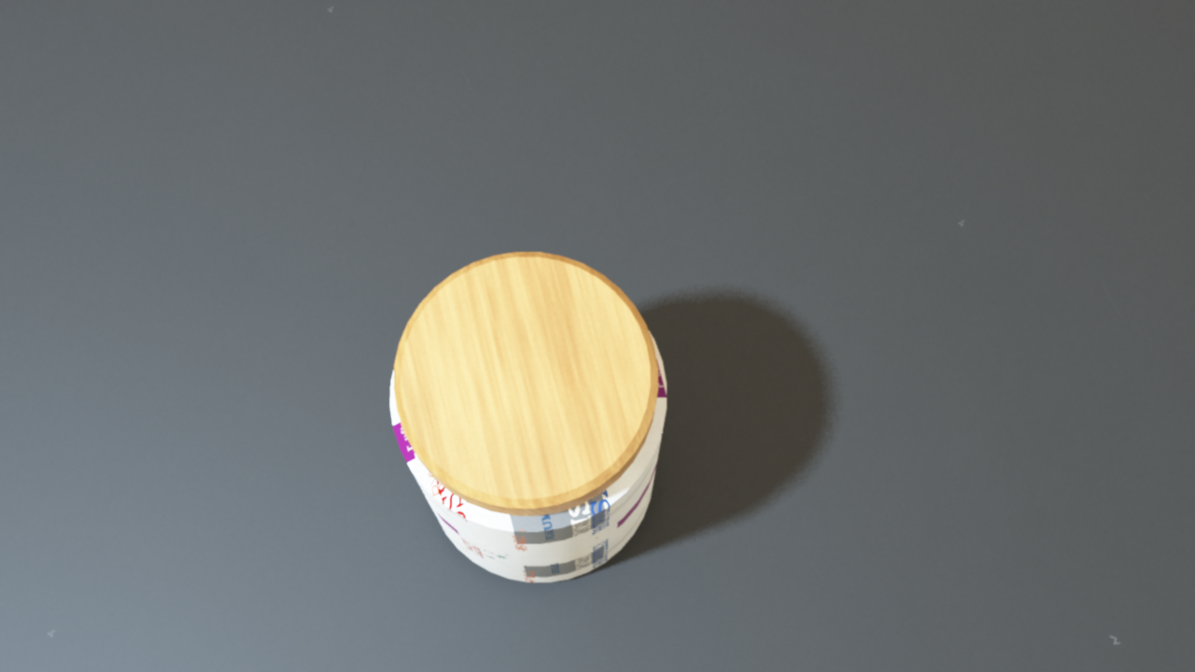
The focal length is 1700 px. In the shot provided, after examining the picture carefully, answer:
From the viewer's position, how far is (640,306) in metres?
0.554

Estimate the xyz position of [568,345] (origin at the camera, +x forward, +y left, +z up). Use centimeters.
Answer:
(42.1, 0.7, -0.2)

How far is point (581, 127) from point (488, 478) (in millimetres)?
192

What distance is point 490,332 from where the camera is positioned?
1.383 feet

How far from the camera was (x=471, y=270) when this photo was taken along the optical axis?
0.426 m

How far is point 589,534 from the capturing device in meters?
0.455

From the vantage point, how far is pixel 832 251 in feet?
1.836

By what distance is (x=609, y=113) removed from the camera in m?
0.573

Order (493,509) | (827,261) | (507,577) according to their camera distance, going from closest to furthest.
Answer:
(493,509), (507,577), (827,261)

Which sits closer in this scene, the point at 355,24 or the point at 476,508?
the point at 476,508

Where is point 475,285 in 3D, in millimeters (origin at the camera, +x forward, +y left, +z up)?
(425, 31, 13)

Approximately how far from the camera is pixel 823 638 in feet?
1.725

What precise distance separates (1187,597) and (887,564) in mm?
94

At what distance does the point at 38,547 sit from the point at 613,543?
0.601 feet

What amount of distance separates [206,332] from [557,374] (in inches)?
7.00

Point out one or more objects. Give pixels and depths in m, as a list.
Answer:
- jar (530,413): 0.416 m

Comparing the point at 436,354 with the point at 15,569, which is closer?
the point at 436,354

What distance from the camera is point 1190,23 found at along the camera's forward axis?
0.582 meters
